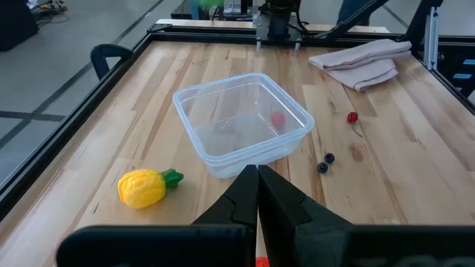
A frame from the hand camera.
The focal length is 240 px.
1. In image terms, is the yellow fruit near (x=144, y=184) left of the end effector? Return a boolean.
true
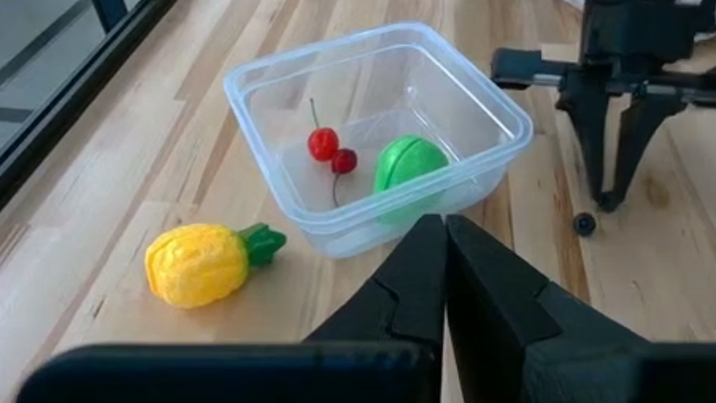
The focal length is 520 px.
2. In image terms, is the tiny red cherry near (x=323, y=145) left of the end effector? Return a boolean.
true
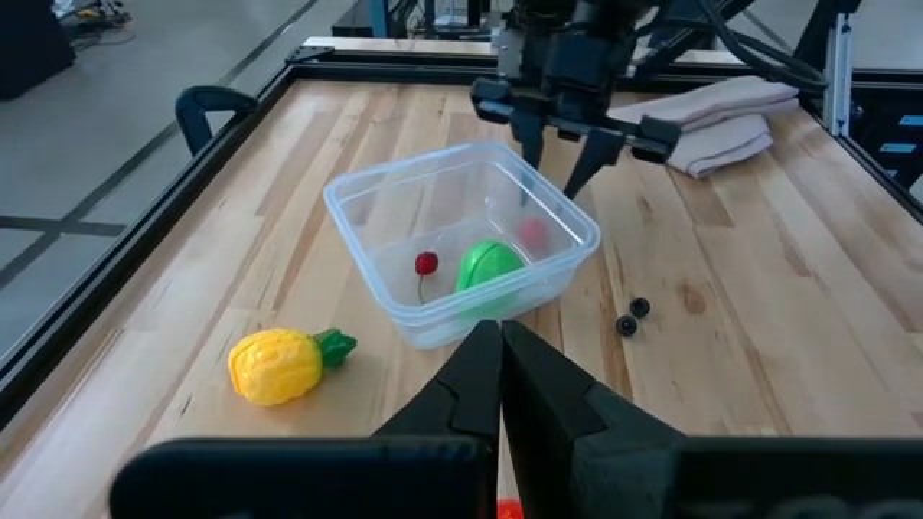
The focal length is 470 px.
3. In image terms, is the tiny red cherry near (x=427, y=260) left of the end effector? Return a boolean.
true
